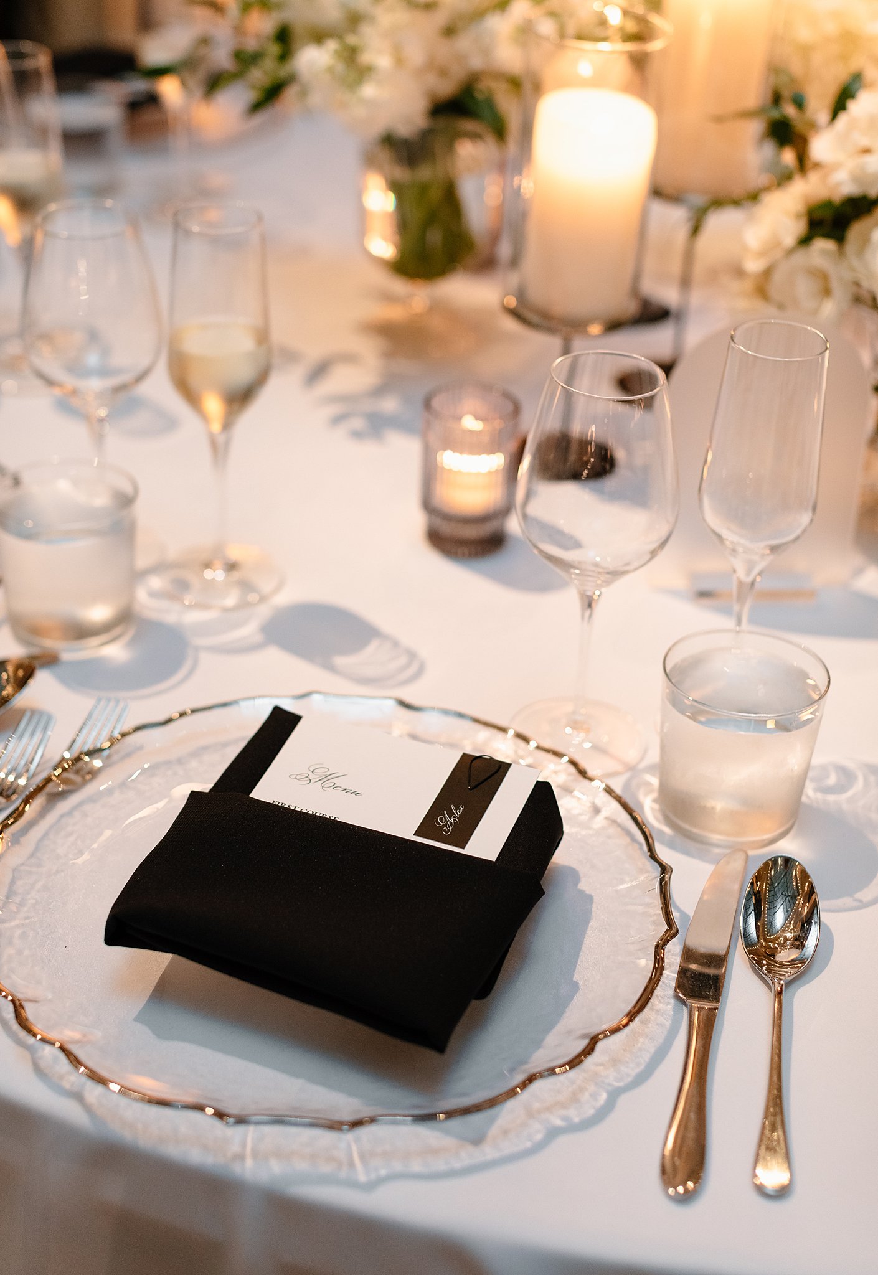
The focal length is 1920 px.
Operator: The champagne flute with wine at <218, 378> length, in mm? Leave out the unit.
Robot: 231
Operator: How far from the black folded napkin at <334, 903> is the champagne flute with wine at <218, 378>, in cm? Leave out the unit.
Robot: 40.1
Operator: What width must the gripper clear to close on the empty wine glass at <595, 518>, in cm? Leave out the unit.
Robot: 7.3
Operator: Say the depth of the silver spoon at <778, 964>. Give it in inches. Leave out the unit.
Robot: 33.1
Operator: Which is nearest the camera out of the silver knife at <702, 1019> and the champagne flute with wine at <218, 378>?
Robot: silver knife
